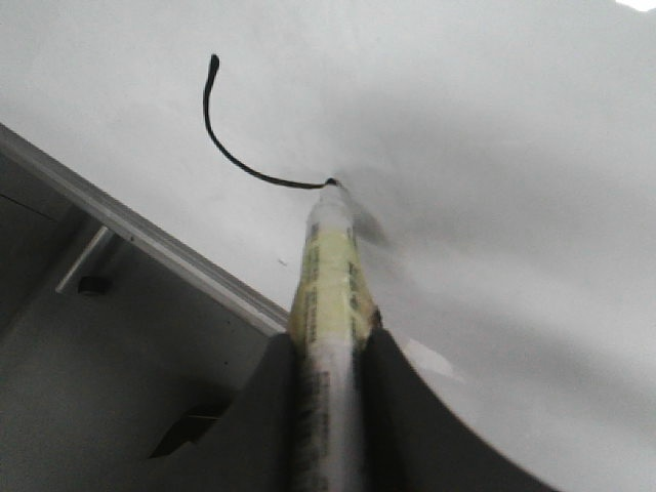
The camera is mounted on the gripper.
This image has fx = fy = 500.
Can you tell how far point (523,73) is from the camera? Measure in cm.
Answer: I'd estimate 13.0 centimetres.
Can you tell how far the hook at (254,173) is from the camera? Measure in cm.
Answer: I'd estimate 20.1 centimetres.
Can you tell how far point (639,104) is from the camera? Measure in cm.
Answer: I'd estimate 11.9 centimetres.
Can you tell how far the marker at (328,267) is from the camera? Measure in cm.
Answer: I'd estimate 13.0 centimetres.
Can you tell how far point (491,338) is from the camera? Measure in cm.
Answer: I'd estimate 17.7 centimetres.
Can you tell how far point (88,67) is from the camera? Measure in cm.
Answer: I'd estimate 22.7 centimetres.
